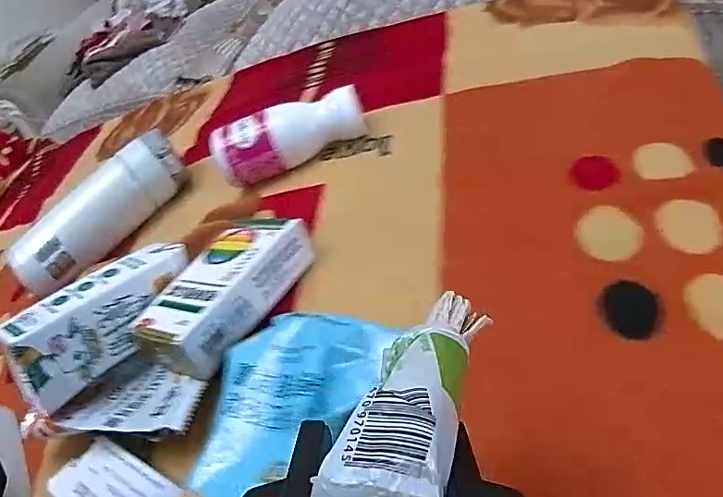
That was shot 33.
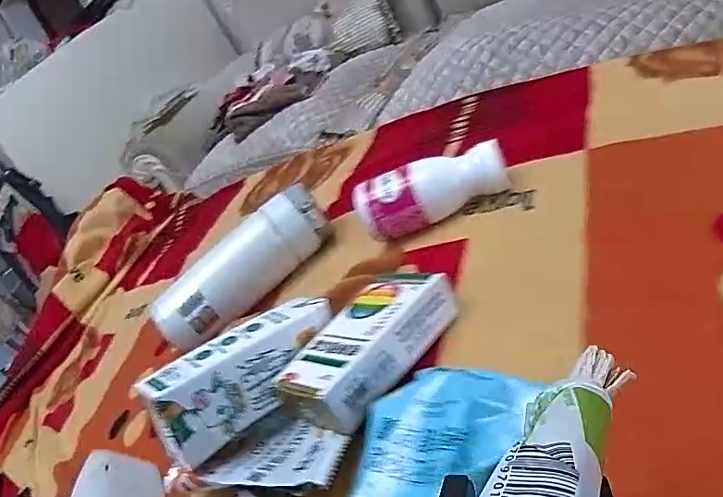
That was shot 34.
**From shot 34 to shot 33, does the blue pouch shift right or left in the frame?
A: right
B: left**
B

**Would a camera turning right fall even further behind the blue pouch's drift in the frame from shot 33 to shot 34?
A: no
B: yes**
A

